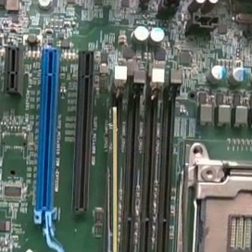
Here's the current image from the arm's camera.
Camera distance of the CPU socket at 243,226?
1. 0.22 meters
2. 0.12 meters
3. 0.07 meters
1. 0.22 meters

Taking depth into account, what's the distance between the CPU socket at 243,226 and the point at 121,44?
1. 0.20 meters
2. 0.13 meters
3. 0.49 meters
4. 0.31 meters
2. 0.13 meters

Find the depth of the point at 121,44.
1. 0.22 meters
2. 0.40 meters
1. 0.22 meters

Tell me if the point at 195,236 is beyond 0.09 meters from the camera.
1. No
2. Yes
2. Yes

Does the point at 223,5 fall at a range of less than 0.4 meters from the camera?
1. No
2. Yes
2. Yes

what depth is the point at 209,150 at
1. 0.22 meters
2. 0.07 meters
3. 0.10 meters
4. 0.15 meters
1. 0.22 meters

